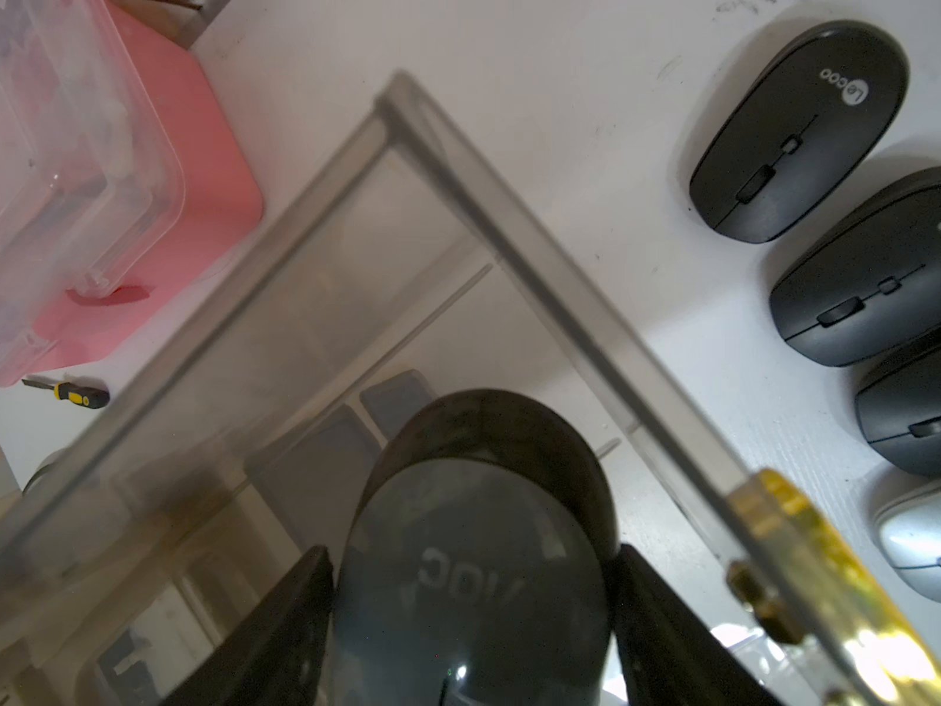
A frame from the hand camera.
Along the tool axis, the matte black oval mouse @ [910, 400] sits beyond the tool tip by 9.4 centimeters.
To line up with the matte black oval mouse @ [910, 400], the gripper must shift right.
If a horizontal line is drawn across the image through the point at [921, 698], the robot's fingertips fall above it.
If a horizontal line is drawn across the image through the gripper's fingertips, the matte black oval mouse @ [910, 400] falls above it.
